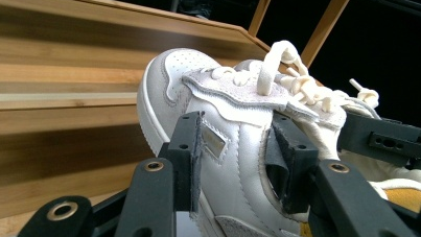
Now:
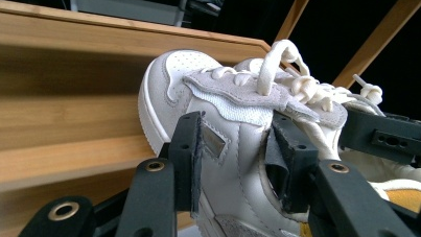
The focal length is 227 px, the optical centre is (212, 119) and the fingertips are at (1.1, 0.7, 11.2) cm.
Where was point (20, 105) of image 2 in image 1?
[9, 42]
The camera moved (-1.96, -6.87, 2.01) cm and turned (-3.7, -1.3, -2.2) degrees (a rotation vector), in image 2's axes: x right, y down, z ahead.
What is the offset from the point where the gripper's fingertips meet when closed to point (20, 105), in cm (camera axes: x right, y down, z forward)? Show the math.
Same point in image 1: (9, 42)
Lens distortion: small
Corrected for the turn = (9, 42) rotated by (3.7, 1.3, 2.2) degrees = (17, 19)
Disparity in y = 19 − 105 = -86 px
Pixels from centre = 19 − 119 = -100 px
Depth = (focal length × move down − pixels from centre × move ahead) ÷ disparity = (227 × (-6.87) − (-100) × 2.01) ÷ (-86) = (-1559.49 − (-201)) ÷ (-86) = -1358.49 ÷ (-86) = 15.8 cm
Right of the camera = (x − centre x) × depth ÷ focal length = (20 − 212) × 15.8 ÷ 227 = -13.4 cm
Down from the camera = (y − centre y) × depth ÷ focal length = (105 − 119) × 15.8 ÷ 227 = -1.0 cm
From the fingertips = (right, down, depth) − fingertips = (-13.4, -1.0, 15.8) − (1.1, 0.7, 11.2) = (-14.5, -1.7, 4.6) cm
Is that point where the fingertips would close? no
